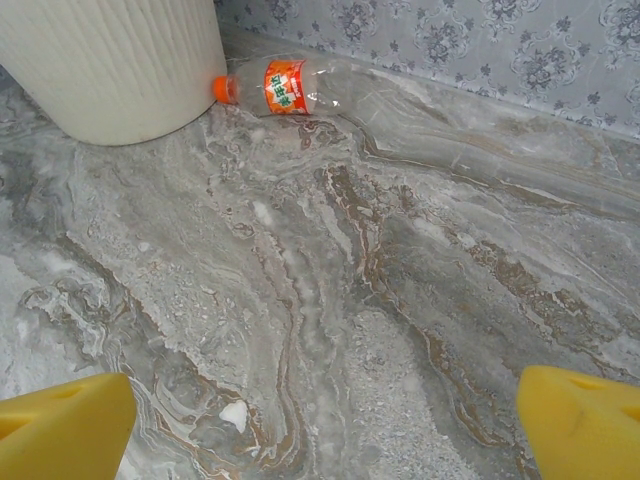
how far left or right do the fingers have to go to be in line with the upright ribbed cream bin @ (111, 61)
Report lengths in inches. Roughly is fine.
Left by 8 inches.

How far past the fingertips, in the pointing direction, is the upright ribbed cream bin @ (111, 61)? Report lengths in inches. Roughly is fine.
About 13 inches.

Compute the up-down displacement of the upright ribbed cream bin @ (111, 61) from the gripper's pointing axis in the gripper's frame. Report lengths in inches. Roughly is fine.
Up by 3 inches.

